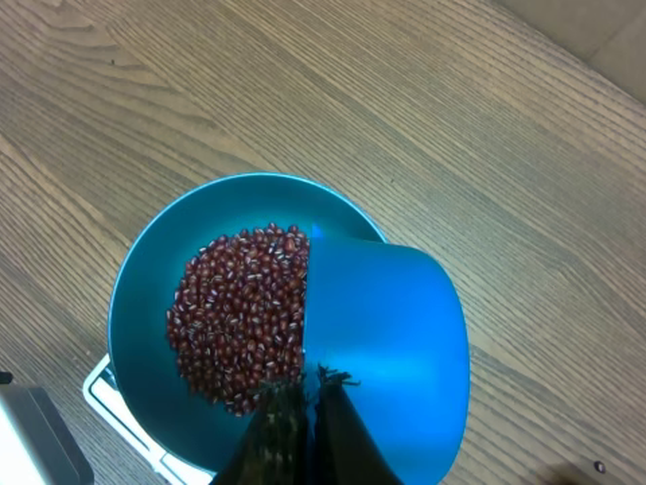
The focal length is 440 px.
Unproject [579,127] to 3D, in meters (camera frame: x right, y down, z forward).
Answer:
(0.222, -0.100, 0.377)

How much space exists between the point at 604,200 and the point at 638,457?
0.20 m

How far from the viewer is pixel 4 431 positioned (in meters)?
0.11

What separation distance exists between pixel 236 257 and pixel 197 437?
112 mm

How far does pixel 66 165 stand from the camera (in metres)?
0.36

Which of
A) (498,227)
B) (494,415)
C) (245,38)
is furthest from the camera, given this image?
(245,38)

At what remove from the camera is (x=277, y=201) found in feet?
0.93

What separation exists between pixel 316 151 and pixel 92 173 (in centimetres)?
18.8

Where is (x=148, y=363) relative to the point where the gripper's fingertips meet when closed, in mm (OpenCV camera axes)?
(-104, 38, 167)

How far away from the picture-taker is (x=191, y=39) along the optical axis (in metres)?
0.38

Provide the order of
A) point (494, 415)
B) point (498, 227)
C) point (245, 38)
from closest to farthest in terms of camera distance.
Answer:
point (494, 415), point (498, 227), point (245, 38)

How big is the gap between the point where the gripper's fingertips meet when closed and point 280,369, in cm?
19.5

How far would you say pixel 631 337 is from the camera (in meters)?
0.35

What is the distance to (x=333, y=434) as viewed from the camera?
0.222 ft

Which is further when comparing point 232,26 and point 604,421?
point 232,26

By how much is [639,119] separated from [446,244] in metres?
0.21

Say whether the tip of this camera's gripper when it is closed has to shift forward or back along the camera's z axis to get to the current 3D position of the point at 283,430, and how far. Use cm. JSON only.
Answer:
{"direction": "back", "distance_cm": 2.6}

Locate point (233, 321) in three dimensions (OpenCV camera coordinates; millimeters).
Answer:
(-58, 51, 284)

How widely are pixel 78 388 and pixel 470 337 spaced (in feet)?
1.00

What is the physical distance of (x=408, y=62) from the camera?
1.261 ft

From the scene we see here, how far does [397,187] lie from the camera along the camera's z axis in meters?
0.36

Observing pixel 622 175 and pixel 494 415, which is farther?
pixel 622 175

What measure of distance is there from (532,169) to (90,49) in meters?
0.40

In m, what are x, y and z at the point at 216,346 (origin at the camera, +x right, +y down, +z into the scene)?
(-0.070, 0.068, 0.283)

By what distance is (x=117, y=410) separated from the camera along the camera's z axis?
312 mm

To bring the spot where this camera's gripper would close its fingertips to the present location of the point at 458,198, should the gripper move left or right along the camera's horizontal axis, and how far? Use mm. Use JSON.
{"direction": "right", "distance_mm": 114}

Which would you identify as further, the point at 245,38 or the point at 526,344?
the point at 245,38
